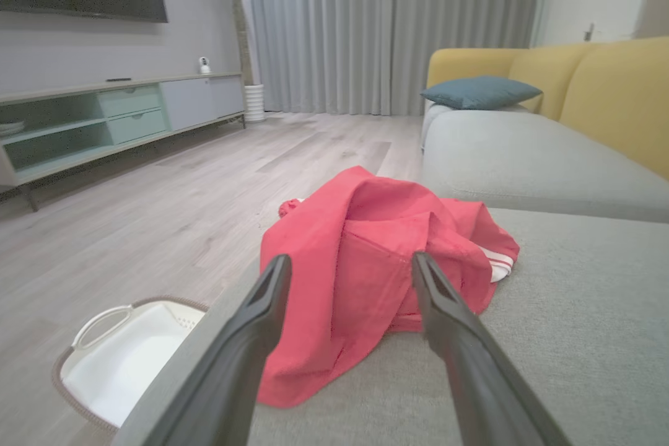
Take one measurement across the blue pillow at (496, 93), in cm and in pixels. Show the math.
Real size: about 64.4 cm
Edge pixels: (421, 93), (541, 93)
Apparent size = 541 - 421 = 120 px
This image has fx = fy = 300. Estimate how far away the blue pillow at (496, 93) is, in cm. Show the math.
Distance from the camera = focal length * real size / apparent size = 300 * 64.4 / 120 = 161.0 cm
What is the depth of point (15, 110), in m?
1.37
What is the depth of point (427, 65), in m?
3.35
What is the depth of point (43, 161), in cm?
150.0
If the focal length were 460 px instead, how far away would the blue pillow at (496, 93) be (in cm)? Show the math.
Distance from the camera = focal length * real size / apparent size = 460 * 64.4 / 120 = 246.9 cm
